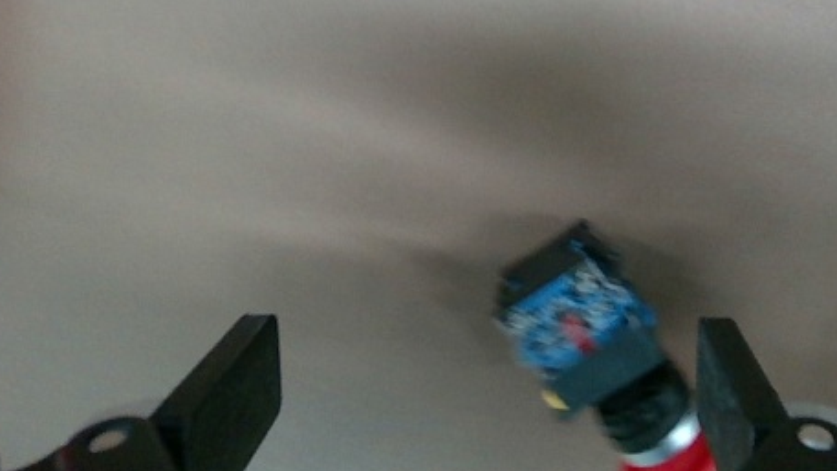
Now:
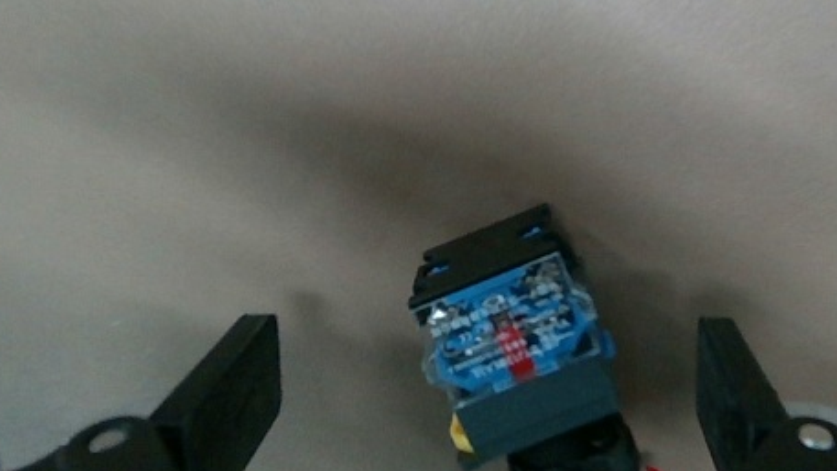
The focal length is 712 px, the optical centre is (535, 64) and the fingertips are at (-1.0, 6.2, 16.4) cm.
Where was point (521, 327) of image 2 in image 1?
[578, 318]
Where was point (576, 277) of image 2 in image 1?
[610, 275]
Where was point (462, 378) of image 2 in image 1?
[544, 360]
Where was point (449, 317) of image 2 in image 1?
[525, 319]
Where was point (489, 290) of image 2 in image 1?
[548, 296]
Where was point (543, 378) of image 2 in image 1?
[603, 350]
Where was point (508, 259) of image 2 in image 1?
[557, 268]
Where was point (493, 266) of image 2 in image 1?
[548, 276]
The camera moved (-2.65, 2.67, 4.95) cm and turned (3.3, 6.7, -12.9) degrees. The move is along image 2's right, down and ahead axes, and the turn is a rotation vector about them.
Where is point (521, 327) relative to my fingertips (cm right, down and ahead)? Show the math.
Match in image 1: (578, 318)
Lens distortion: small
Without the rotation = (578, 318) rotated by (-3.3, -6.7, 12.9) degrees = (431, 360)
Shift in x = 431 - 521 = -90 px
Pixels from centre = 431 - 535 = -104 px
Depth = (focal length * move right - pixels from centre * move ahead) / shift = (712 * (-2.65) - (-104) * 4.95) / (-90) = (-1886.8 - (-514.8)) / (-90) = -1372 / (-90) = 15.2 cm
Right of the camera = (x - centre x) * depth / focal length = (521 - 535) * 15.2 / 712 = -0.3 cm
Down from the camera = (y - centre y) * depth / focal length = (327 - 64) * 15.2 / 712 = 5.6 cm
From the fingertips = (right, down, depth) - fingertips = (-0.3, 5.6, 15.2) - (-1.0, 6.2, 16.4) = (0.7, -0.6, -1.2) cm
Between the fingers? yes
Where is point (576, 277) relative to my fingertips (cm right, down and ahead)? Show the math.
Match in image 1: (610, 275)
Lens distortion: small
Without the rotation = (610, 275) rotated by (-3.3, -6.7, 12.9) degrees = (473, 322)
Shift in x = 473 - 576 = -103 px
Pixels from centre = 473 - 535 = -62 px
Depth = (focal length * move right - pixels from centre * move ahead) / shift = (712 * (-2.65) - (-62) * 4.95) / (-103) = (-1886.8 - (-306.9)) / (-103) = -1579.9 / (-103) = 15.3 cm
Right of the camera = (x - centre x) * depth / focal length = (576 - 535) * 15.3 / 712 = 0.9 cm
Down from the camera = (y - centre y) * depth / focal length = (277 - 64) * 15.3 / 712 = 4.6 cm
From the fingertips = (right, down, depth) - fingertips = (0.9, 4.6, 15.3) - (-1.0, 6.2, 16.4) = (1.9, -1.6, -1.1) cm
Between the fingers? maybe
